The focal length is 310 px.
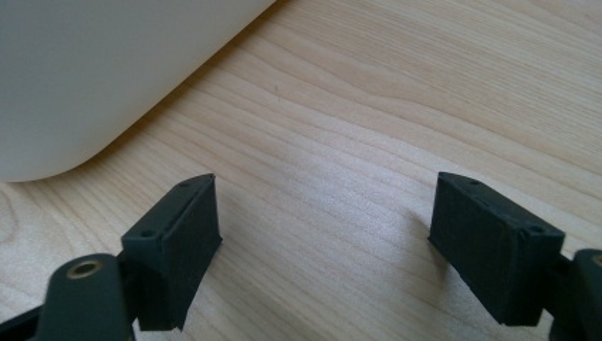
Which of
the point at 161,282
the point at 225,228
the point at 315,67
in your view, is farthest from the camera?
the point at 315,67

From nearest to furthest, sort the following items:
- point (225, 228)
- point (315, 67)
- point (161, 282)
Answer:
point (161, 282) → point (225, 228) → point (315, 67)

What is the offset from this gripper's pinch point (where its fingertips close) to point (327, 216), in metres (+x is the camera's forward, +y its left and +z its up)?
(0.000, -0.001, -0.010)

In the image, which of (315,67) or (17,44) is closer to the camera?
(17,44)

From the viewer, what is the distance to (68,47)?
0.08 metres

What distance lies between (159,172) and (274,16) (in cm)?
10.6

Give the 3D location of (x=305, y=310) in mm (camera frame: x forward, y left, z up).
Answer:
(97, -2, -44)

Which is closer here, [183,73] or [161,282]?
[161,282]

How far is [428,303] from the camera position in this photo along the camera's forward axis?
9.8 cm

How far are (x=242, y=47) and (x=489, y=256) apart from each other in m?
0.14

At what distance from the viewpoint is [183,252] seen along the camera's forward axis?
0.07 meters

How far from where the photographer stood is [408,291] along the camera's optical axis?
100 mm

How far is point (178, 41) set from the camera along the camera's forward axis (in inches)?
4.70

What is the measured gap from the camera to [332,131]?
5.16 inches

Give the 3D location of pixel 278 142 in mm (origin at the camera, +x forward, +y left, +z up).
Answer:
(128, 9, 11)

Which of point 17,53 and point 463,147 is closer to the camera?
point 17,53

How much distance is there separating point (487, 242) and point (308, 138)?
3.06 inches

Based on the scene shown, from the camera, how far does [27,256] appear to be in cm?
10.4

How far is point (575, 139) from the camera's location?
0.426 feet

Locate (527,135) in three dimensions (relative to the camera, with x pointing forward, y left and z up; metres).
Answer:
(0.131, -0.097, 0.015)

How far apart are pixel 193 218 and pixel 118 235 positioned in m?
0.05

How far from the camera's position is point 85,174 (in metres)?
0.12

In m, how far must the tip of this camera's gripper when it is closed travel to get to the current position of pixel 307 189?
0.008

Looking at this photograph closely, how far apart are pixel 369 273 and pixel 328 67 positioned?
0.10m

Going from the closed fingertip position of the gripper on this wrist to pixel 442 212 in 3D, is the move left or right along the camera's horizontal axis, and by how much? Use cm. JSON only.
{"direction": "right", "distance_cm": 3.0}

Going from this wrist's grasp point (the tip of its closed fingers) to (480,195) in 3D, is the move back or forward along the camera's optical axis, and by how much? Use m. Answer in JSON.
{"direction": "back", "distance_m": 0.038}

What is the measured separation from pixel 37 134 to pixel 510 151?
170 millimetres
